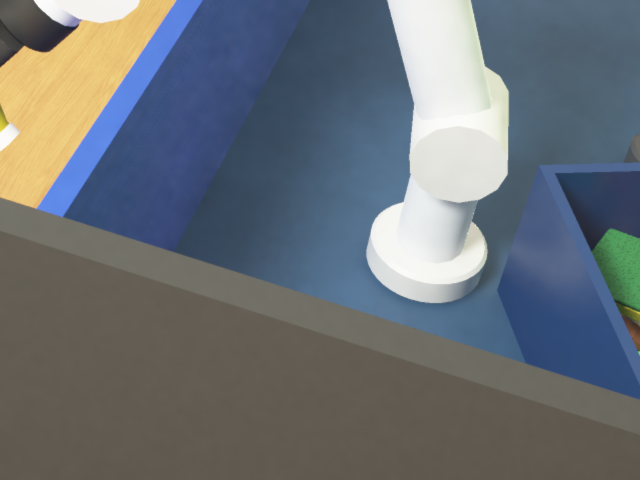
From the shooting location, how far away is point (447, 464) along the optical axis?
2.204 feet

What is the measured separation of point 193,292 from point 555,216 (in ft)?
2.458

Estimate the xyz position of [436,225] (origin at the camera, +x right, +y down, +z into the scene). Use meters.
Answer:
(0.113, -0.014, 1.420)

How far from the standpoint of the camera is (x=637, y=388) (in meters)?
1.195

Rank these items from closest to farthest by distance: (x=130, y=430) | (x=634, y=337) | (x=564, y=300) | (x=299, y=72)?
(x=130, y=430) < (x=564, y=300) < (x=634, y=337) < (x=299, y=72)

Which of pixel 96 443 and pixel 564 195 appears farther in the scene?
pixel 564 195

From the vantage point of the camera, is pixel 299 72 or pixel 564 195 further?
pixel 299 72

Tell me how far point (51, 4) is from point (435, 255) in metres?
0.442

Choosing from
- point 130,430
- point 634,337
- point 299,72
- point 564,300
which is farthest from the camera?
point 299,72

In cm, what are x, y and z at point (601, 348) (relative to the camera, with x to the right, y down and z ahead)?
(24.2, 9.3, 125.8)

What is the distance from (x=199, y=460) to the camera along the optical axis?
0.722 m

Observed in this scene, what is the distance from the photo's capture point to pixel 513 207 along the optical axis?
158.8cm

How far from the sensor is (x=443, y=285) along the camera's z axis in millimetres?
1443

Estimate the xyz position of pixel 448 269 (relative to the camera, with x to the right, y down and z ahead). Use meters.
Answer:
(0.127, 0.029, 1.451)

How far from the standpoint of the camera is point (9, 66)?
298.9 centimetres

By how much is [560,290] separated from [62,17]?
516mm

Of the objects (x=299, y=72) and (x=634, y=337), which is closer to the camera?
(x=634, y=337)

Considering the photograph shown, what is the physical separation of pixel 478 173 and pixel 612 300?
18.1 centimetres

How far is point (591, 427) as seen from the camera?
0.630m

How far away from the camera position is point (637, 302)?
4.364ft

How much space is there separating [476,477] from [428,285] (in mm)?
773

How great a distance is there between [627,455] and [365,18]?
1.226 m

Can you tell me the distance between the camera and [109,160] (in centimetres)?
111.8
